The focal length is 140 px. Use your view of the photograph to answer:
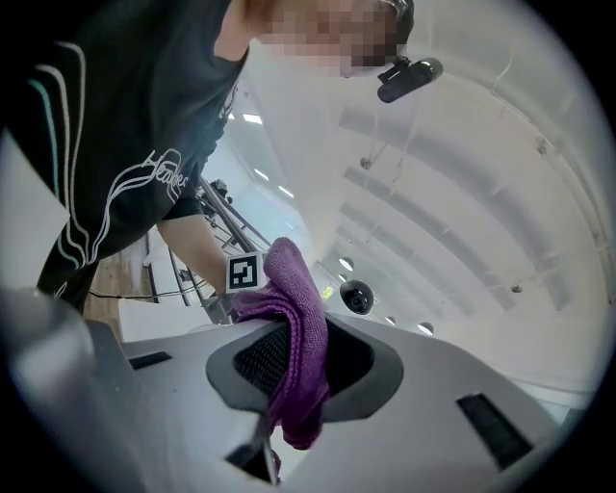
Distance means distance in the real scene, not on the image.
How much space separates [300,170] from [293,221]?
3.840 meters

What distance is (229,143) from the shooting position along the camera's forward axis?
15.999 ft

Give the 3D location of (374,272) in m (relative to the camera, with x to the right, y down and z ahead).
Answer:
(2.990, 1.390, 6.116)

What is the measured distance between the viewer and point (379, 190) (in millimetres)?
3298

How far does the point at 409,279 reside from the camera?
4.568 metres

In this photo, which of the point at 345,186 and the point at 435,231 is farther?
the point at 345,186

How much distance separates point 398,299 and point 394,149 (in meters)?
6.302

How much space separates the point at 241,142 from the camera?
5.050m

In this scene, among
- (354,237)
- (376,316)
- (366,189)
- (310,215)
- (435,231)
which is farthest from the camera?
(376,316)

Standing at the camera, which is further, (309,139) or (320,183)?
(320,183)

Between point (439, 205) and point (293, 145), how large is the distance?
3069 millimetres

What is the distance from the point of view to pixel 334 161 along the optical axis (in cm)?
337.5

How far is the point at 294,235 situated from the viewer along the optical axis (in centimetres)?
666.7

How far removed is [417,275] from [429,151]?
154.64 inches

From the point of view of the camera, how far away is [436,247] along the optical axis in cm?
295.6

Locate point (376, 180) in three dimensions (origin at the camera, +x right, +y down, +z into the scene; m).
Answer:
(1.643, -1.479, 3.146)

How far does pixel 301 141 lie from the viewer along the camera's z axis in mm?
2421
